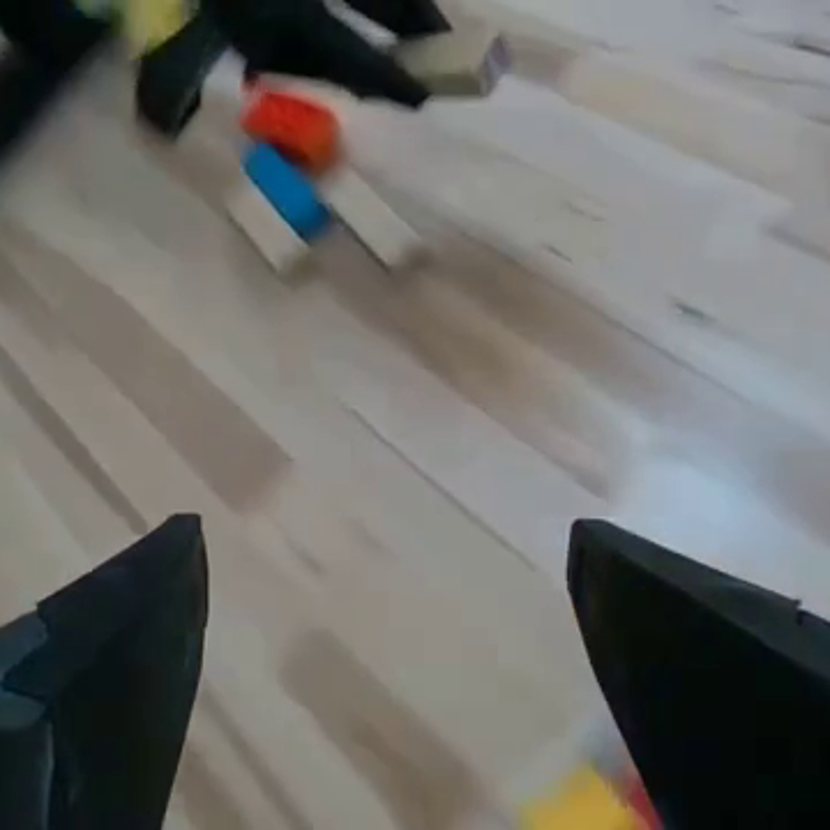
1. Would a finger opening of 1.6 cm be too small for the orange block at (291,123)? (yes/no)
yes
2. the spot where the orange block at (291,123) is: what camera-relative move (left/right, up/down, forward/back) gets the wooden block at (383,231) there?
5.8 cm left, 7.9 cm up, 3.1 cm forward
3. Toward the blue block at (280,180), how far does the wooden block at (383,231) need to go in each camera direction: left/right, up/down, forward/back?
6.6 cm left, 4.1 cm up, 3.0 cm forward
